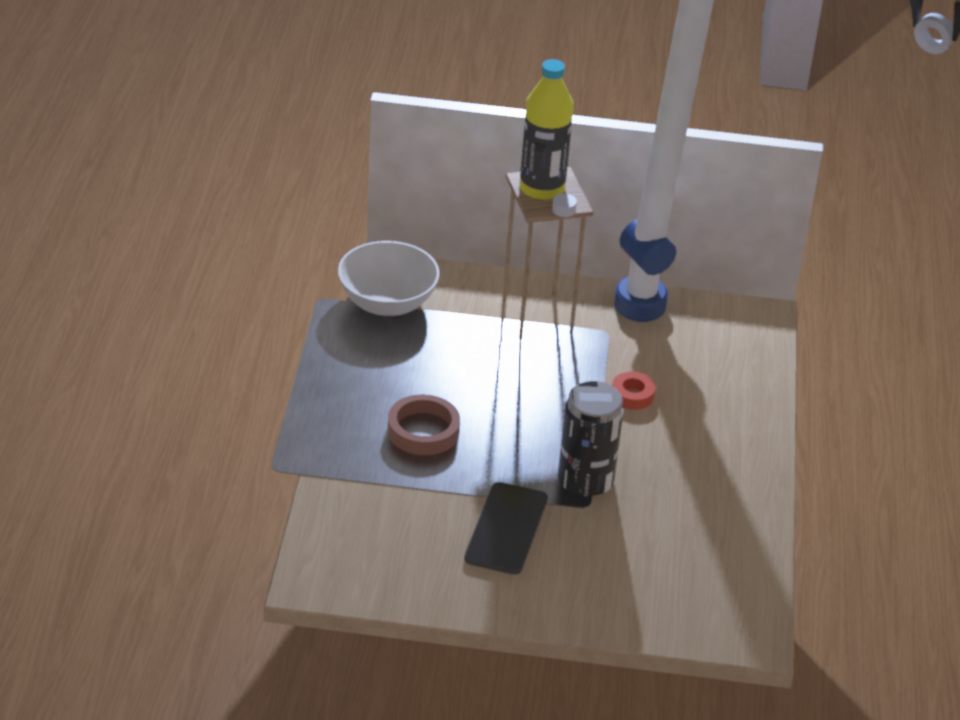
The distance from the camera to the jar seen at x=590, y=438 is 2.9 m.
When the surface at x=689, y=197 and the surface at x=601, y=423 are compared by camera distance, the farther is the surface at x=689, y=197.
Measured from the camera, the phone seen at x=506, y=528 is 2.9 m away.
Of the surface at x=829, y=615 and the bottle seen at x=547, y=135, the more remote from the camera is the surface at x=829, y=615.
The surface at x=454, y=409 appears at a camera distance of 3.1 m.
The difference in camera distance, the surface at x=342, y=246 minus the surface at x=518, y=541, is 1.8 m.
